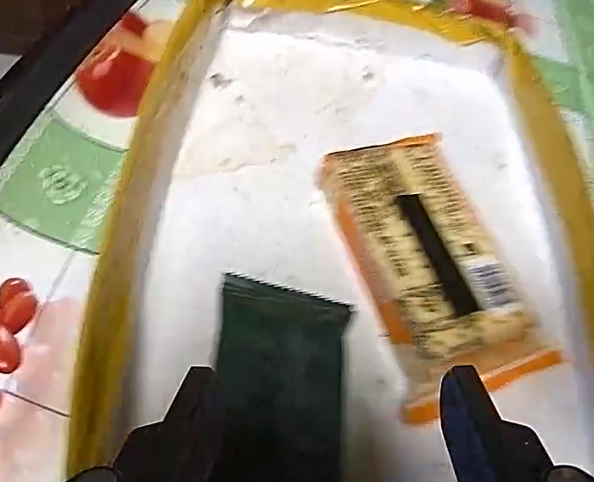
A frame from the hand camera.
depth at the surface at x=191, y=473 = 3.4 in.
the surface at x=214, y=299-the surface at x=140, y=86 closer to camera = The surface at x=214, y=299.
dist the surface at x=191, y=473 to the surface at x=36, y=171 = 7.2 in.
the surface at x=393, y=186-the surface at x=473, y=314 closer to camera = The surface at x=473, y=314.
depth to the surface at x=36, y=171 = 8.7 in.
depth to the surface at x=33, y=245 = 8.0 in.
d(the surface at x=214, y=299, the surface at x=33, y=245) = 3.2 in.
